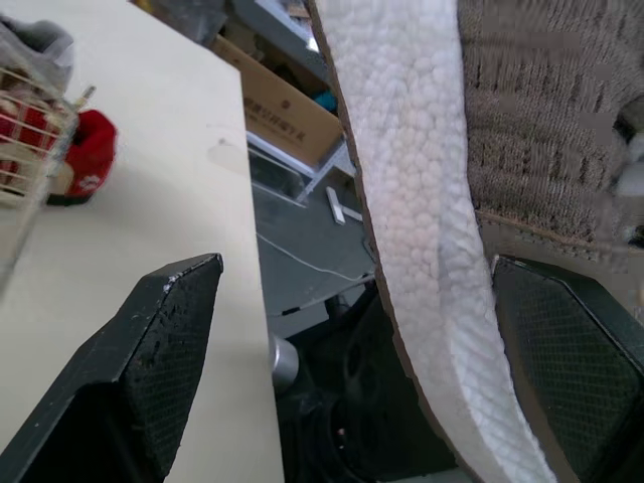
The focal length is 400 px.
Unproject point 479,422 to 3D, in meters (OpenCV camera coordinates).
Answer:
(0.038, 0.046, 0.098)

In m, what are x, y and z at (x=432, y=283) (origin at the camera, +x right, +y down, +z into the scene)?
(0.027, 0.011, 0.099)

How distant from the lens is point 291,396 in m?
0.456

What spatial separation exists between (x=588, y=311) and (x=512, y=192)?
0.040m

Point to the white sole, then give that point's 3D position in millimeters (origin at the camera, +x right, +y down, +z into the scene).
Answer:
(412, 202), at (22, -9, 100)

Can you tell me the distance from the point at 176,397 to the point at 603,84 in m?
0.117

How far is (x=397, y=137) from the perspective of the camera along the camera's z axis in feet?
0.328

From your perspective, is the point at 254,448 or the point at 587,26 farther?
the point at 254,448

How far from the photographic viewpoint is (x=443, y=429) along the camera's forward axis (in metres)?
0.104

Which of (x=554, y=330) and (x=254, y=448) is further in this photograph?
(x=254, y=448)

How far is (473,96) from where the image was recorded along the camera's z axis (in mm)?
98

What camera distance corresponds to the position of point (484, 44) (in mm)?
96

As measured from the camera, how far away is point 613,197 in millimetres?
96

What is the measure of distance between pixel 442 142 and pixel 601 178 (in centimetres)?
3.9

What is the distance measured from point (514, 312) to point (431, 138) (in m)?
0.046

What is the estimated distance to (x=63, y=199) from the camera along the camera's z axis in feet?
0.955

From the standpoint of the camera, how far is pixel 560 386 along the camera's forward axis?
0.074 m
